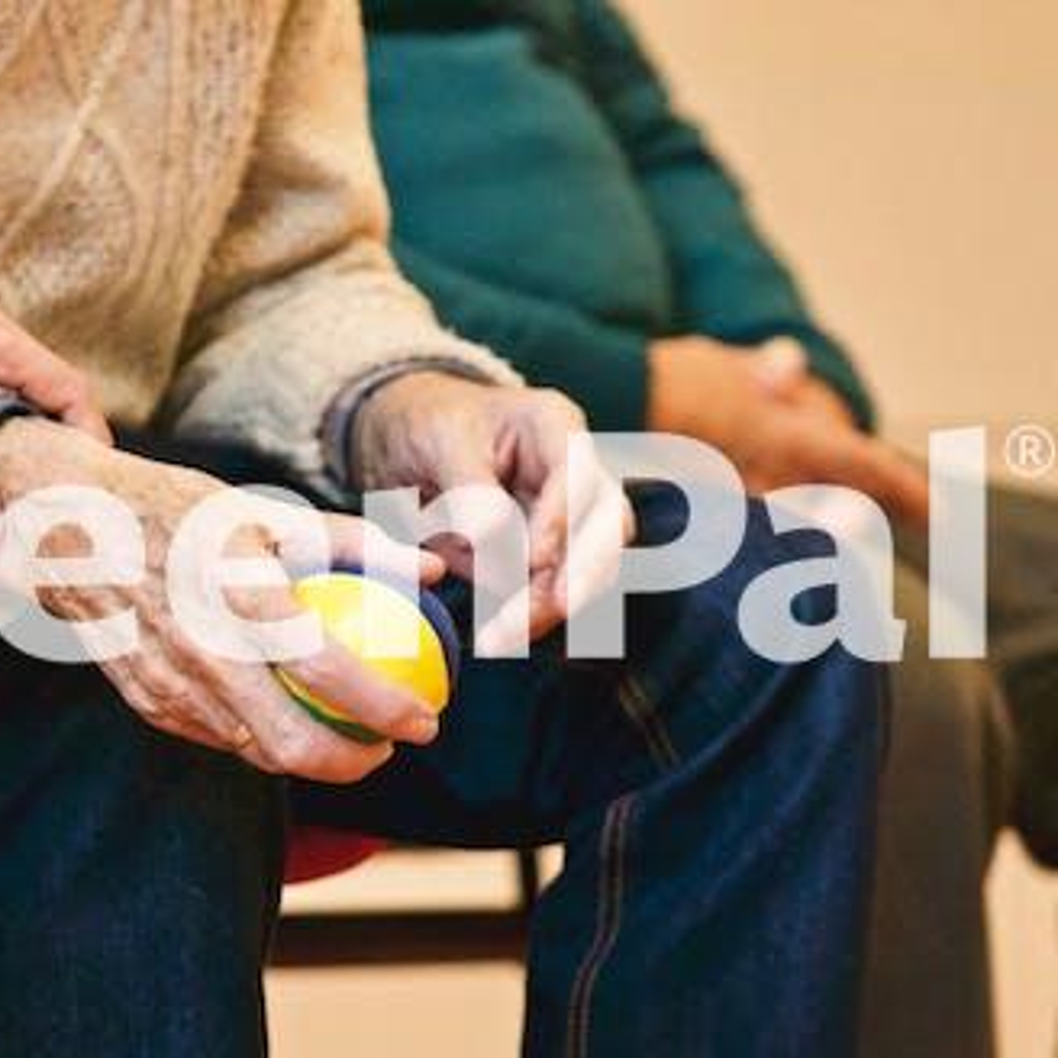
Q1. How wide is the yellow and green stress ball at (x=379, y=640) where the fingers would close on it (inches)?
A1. About 2.5 inches across.

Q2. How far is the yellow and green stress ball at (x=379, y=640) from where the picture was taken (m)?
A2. The yellow and green stress ball at (x=379, y=640) sits about 1.277 meters away.

